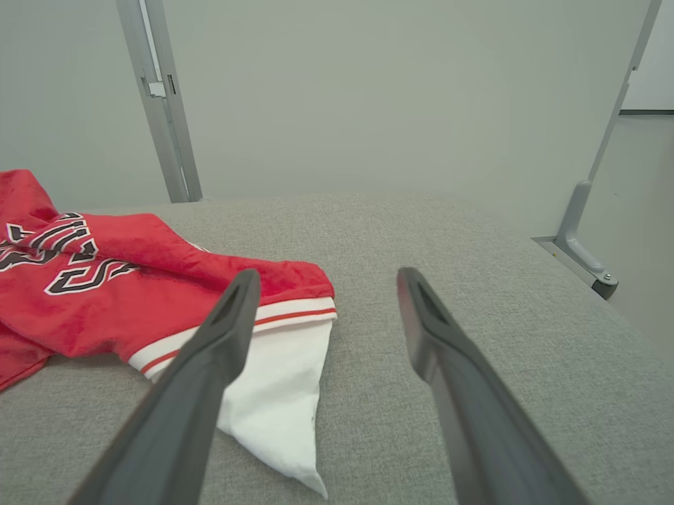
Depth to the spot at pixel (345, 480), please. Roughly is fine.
Somewhere near 7 inches.
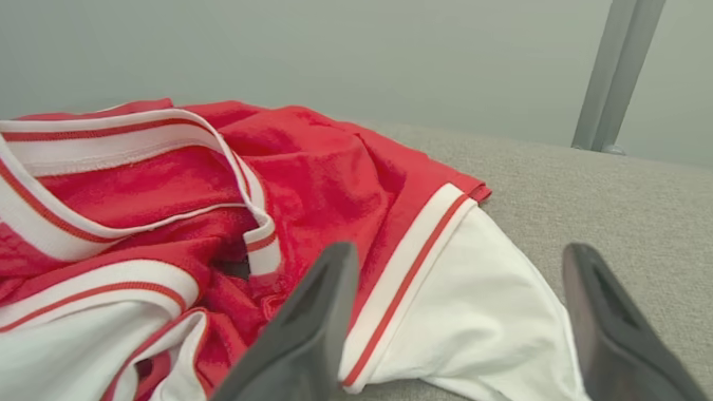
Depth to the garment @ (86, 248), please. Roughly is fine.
Somewhere near 8 inches.
